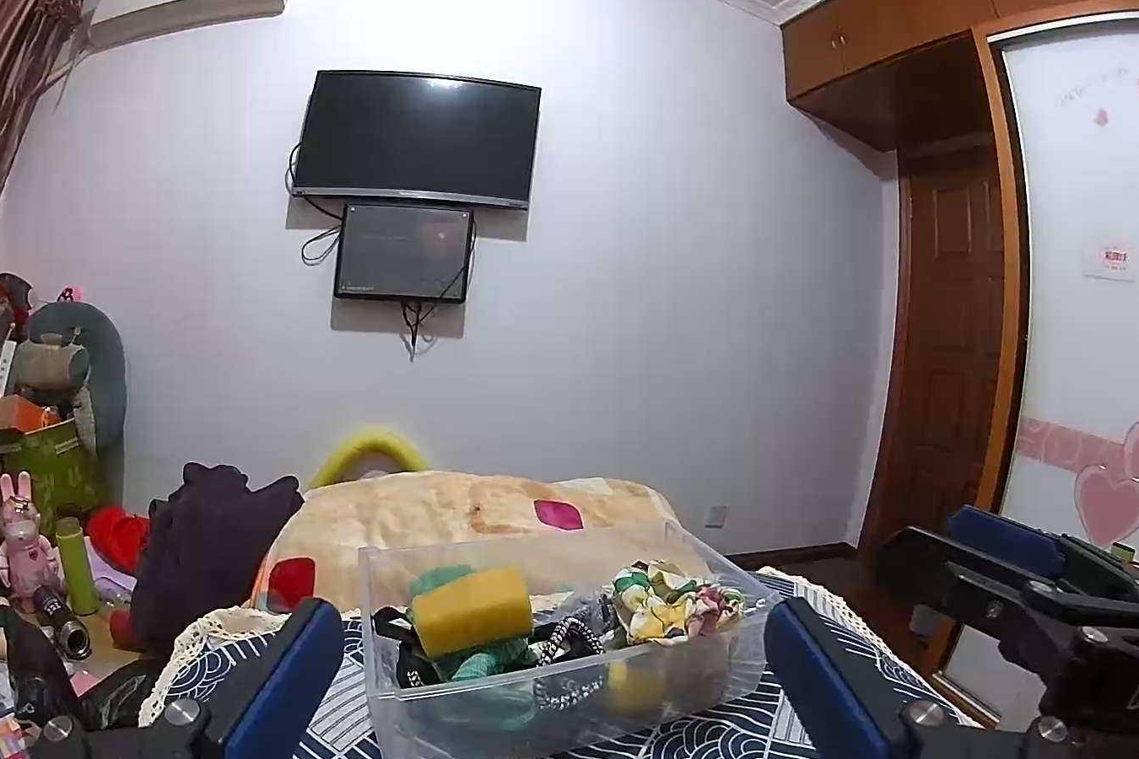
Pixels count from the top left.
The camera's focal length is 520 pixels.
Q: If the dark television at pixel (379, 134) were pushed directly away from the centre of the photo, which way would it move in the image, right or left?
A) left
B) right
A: A) left
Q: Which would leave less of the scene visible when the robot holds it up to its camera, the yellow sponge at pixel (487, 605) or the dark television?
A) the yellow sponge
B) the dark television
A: B) the dark television
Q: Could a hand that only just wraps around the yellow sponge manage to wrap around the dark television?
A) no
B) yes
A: A) no
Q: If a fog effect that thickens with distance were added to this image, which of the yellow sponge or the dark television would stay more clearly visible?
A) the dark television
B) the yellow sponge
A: B) the yellow sponge
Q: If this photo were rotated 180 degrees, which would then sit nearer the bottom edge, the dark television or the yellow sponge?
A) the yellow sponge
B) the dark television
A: B) the dark television
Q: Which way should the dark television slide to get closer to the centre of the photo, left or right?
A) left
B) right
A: B) right
